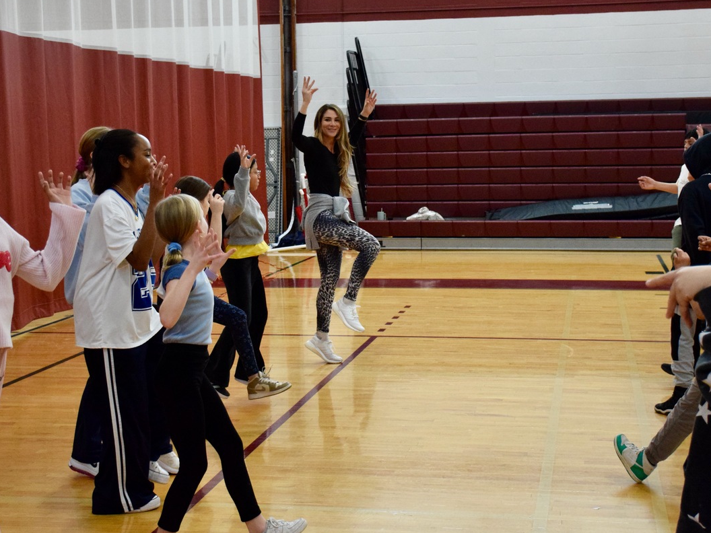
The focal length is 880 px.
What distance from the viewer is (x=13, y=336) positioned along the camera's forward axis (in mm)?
6662

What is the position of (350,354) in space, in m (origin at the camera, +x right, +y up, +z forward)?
(-0.03, -0.58, 5.84)

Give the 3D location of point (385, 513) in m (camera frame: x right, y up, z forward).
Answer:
(0.11, -0.88, 3.15)

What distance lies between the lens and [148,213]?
115 inches

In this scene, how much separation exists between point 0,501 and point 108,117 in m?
4.86

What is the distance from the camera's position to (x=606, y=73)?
1277 cm

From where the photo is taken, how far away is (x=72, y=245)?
8.75 ft

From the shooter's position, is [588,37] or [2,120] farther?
[588,37]

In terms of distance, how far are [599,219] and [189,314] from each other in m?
9.98

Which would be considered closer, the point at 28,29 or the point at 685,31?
the point at 28,29

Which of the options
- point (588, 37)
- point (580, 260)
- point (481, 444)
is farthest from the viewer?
point (588, 37)

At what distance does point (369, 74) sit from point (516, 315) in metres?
7.18

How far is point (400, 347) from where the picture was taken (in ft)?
19.7

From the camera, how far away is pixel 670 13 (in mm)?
12437

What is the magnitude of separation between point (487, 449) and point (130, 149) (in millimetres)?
1972

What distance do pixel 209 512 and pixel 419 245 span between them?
9.35 metres

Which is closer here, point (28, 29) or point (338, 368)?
point (338, 368)

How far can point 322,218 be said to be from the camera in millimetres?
5308

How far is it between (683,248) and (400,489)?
1.94 m

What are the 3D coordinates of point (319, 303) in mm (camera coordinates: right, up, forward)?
(-227, -235, 5558)

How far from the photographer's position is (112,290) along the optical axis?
120 inches

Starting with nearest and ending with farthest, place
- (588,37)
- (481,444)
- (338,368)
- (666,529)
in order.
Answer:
(666,529) → (481,444) → (338,368) → (588,37)

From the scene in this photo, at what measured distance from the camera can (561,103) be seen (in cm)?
1287
